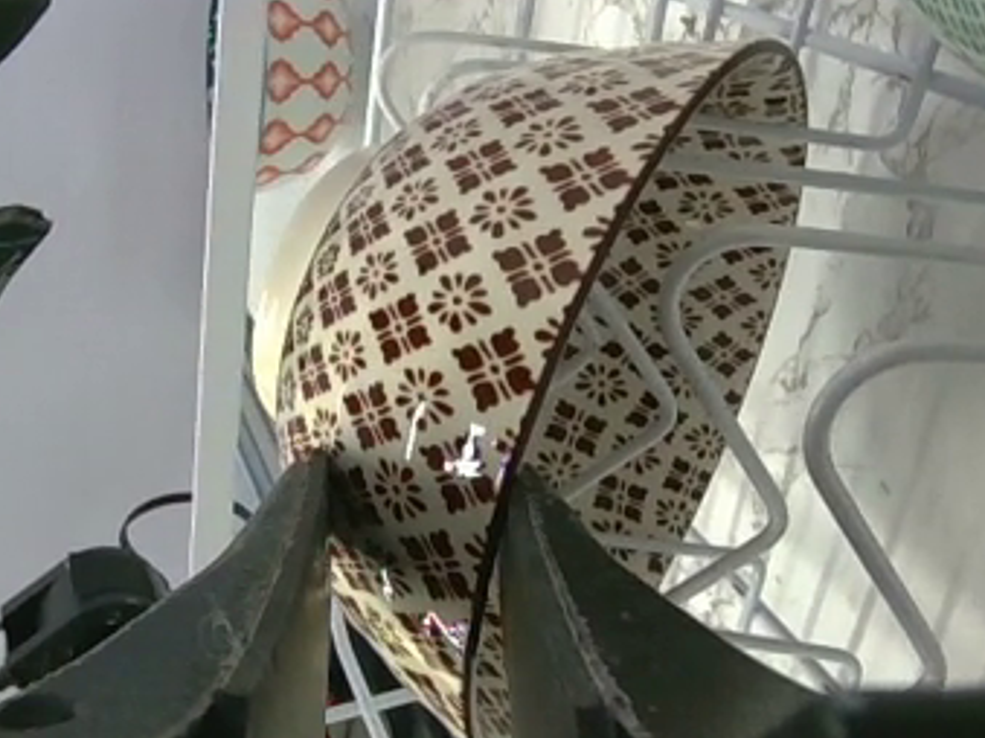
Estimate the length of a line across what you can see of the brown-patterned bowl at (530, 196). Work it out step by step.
Actual span ≈ 9.2 cm
Opposite edges: (411, 687), (610, 52)
Span in pixels = √((610 − 411)² + (687 − 52)²) = 665 px
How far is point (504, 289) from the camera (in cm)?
13.5
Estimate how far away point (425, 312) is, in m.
0.142
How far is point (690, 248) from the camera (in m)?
0.198
